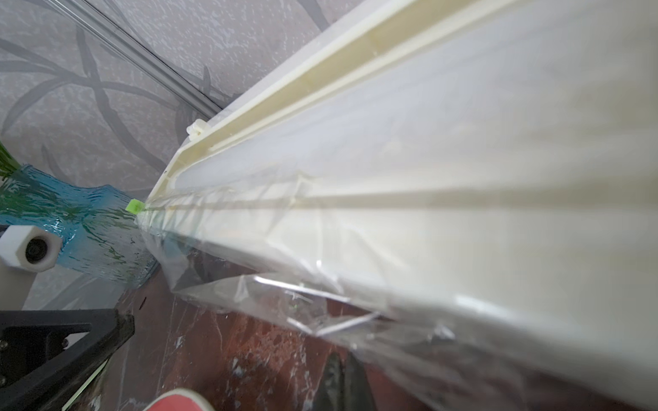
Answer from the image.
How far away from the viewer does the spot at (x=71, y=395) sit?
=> 8.6 in.
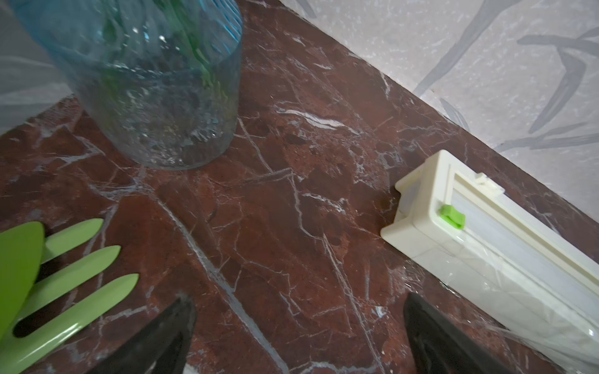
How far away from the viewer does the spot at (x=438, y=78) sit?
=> 15.4 in.
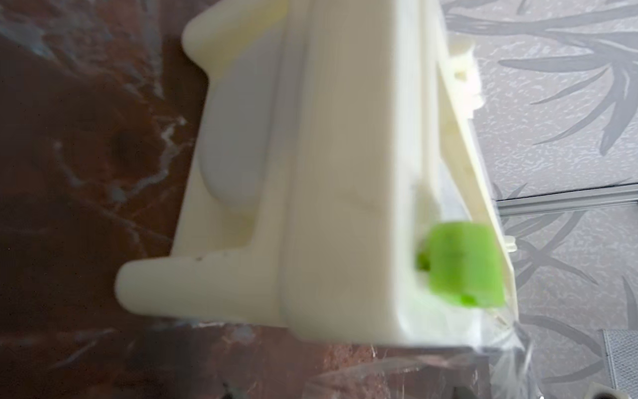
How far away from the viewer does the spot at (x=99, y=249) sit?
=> 3.4 in.
